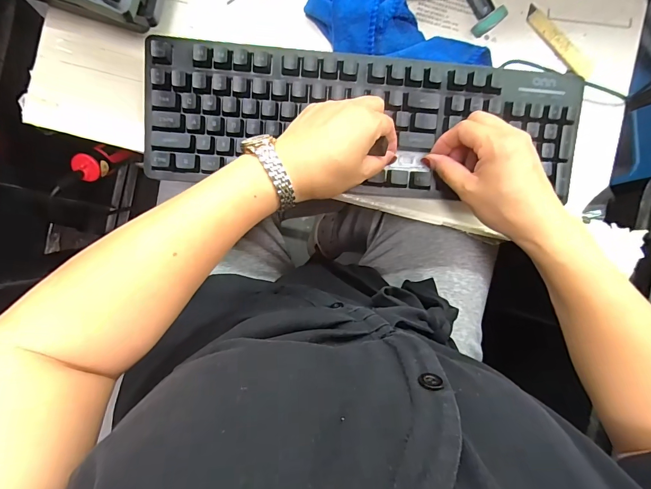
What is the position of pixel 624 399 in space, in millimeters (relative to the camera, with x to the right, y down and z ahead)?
(237, 122, 277)

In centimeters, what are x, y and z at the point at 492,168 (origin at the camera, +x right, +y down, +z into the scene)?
(14.1, -6.4, 29.4)

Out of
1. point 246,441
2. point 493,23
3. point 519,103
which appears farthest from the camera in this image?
point 493,23

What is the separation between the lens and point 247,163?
26.6 centimetres

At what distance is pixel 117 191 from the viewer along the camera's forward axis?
0.67 metres

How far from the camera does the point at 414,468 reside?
138mm

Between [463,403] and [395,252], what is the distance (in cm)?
30.9

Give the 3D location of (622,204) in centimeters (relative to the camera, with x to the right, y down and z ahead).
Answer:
(36.2, -4.9, 42.6)

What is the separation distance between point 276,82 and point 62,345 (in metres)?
0.27

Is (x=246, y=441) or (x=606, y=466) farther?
(x=606, y=466)

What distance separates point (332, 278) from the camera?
40.8 centimetres

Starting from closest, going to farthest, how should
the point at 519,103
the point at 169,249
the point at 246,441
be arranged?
the point at 246,441
the point at 169,249
the point at 519,103

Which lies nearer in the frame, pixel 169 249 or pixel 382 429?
pixel 382 429

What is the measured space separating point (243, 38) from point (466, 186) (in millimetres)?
275

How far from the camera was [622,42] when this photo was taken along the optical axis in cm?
40.1

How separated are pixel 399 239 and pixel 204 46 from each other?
0.32m

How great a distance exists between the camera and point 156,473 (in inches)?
5.12

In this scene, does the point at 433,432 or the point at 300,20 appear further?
the point at 300,20

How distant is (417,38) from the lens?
0.36 meters

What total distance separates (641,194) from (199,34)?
20.84 inches

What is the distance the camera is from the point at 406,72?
1.113ft

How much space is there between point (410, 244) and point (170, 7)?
38.3 centimetres

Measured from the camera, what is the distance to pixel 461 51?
37.5 cm
